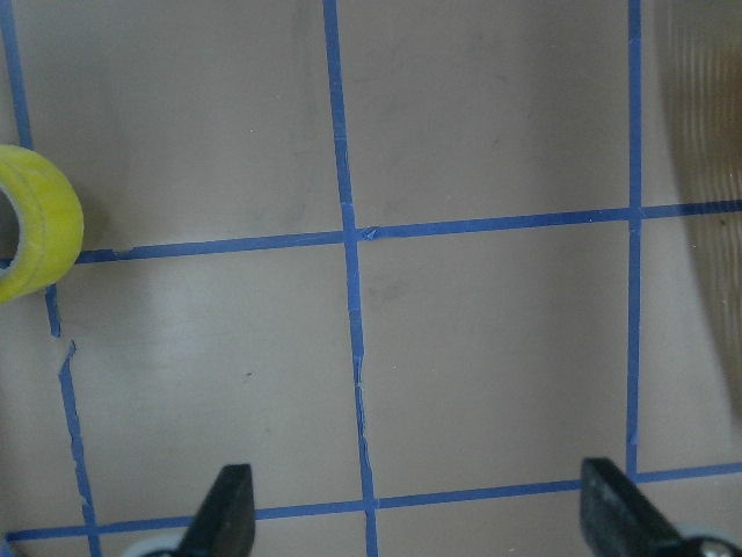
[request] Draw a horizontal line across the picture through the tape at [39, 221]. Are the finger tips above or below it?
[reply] Below.
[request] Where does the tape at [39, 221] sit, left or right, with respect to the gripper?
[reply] Left.
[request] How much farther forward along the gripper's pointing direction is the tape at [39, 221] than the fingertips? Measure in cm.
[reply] About 21.9cm.
